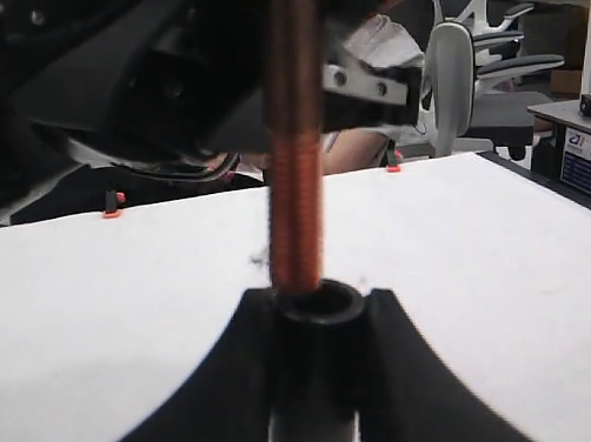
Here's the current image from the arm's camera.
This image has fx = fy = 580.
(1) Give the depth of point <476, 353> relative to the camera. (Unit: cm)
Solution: ~38.9cm.
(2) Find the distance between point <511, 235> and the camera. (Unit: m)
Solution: ~0.543m.
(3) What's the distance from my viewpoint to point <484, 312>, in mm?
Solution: ~433mm.
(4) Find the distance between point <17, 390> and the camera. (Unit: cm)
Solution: ~38.8cm.
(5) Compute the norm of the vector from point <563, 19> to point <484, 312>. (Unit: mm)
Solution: ~3288mm.
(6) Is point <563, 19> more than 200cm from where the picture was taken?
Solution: Yes.
